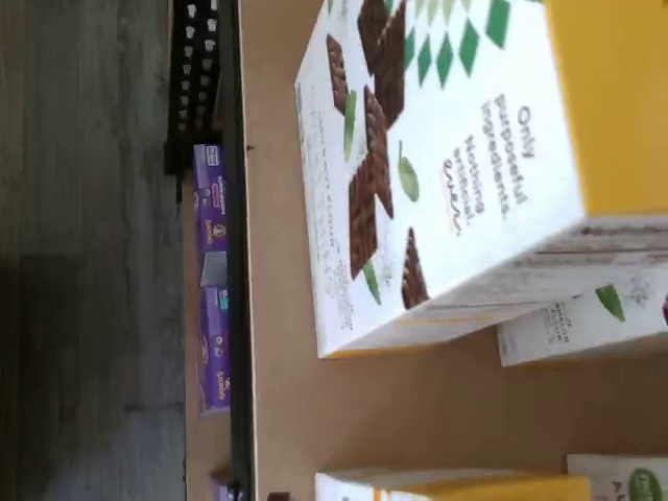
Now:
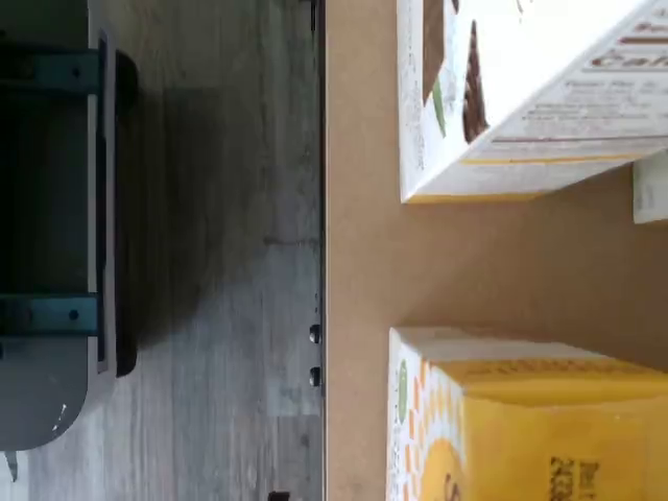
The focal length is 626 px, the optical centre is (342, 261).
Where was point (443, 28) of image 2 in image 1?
[375, 227]
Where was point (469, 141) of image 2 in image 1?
[408, 308]
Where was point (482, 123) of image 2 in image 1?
[424, 296]
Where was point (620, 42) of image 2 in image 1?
[534, 253]
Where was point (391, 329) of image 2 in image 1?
[318, 474]
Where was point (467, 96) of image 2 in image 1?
[405, 277]
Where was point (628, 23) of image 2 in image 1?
[544, 243]
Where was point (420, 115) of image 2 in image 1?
[347, 286]
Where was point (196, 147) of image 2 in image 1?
[53, 313]
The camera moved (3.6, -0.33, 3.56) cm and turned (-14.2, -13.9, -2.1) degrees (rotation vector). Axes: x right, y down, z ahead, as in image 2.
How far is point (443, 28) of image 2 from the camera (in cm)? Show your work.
In image 1: (375, 227)
Lens distortion: small
Without the rotation = (375, 227) rotated by (14.2, 13.9, 2.1) degrees = (543, 64)
Disparity in x = 543 - 443 = 100 px
Pixels from centre = 543 - 342 = 201 px
Depth = (focal length * move right - pixels from centre * move ahead) / disparity = (626 * 3.6 - 201 * 3.56) / 100 = (2253.6 - 715.56) / 100 = 1538.04 / 100 = 15.4 cm
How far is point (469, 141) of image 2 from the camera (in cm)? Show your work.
In image 1: (408, 308)
Lens distortion: small
Without the rotation = (408, 308) rotated by (14.2, 13.9, 2.1) degrees = (572, 155)
Disparity in x = 572 - 469 = 103 px
Pixels from centre = 572 - 342 = 230 px
Depth = (focal length * move right - pixels from centre * move ahead) / disparity = (626 * 3.6 - 230 * 3.56) / 103 = (2253.6 - 818.8) / 103 = 1434.8 / 103 = 13.9 cm
